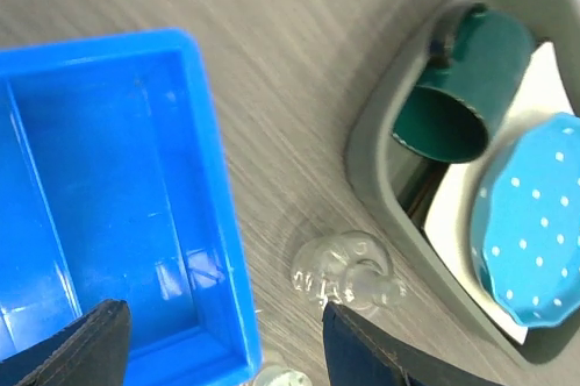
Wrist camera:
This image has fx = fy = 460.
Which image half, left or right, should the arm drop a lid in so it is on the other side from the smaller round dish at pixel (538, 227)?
left
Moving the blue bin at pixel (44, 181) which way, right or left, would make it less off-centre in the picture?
right
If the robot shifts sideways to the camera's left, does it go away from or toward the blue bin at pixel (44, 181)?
toward
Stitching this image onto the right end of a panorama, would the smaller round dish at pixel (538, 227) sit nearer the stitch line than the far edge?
no
